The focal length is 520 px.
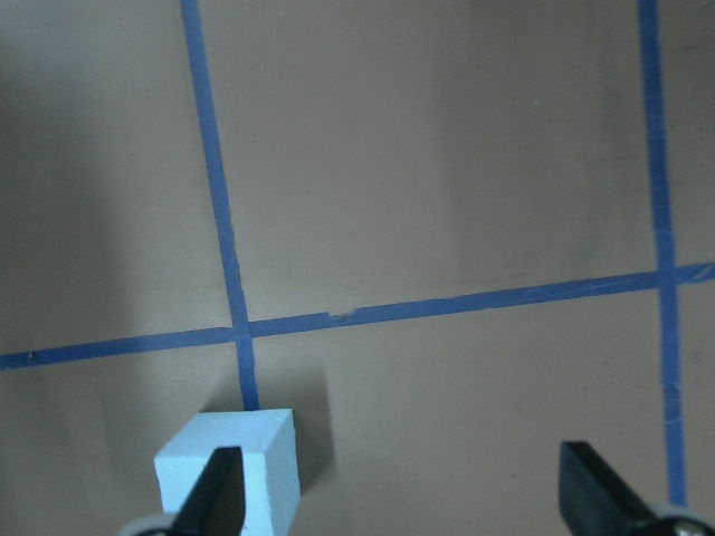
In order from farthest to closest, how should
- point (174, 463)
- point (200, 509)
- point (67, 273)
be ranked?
point (67, 273), point (174, 463), point (200, 509)

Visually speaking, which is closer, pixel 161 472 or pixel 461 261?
pixel 161 472

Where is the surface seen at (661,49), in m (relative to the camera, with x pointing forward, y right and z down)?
(0.270, 0.156, -0.113)

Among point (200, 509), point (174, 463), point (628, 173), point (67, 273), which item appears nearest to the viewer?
point (200, 509)

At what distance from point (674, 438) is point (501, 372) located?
0.350 feet

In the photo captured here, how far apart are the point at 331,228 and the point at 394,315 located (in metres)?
0.063

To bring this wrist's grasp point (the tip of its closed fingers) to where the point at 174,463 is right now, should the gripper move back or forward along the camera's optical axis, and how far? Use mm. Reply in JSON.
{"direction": "forward", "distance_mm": 99}

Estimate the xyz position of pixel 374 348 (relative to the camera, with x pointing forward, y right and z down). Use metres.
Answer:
(0.306, 0.006, 0.050)

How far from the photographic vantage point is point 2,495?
34.4 cm

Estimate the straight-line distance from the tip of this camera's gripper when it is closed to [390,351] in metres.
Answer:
0.147

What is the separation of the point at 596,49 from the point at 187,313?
27.5 cm

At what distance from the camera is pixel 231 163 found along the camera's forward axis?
29.9cm

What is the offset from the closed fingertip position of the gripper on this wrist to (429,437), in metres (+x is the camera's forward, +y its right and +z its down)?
(0.151, 0.029, 0.044)

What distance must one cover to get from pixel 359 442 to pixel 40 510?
0.730 feet

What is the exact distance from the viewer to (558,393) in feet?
0.985

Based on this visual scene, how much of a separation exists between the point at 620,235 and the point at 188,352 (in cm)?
26.1

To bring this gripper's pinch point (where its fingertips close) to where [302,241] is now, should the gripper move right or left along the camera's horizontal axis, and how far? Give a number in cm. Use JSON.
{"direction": "left", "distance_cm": 4.7}

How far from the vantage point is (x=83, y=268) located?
12.45 inches

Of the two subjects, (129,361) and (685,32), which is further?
(129,361)

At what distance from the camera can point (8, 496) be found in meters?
0.344

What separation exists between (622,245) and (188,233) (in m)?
0.249

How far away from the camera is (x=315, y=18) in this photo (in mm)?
284

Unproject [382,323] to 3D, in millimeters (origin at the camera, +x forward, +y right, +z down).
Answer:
(304, 11, 35)

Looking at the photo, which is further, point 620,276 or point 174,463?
point 620,276

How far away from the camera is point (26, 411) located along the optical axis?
0.333m

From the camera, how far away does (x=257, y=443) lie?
0.271 meters

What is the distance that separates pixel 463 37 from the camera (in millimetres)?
278
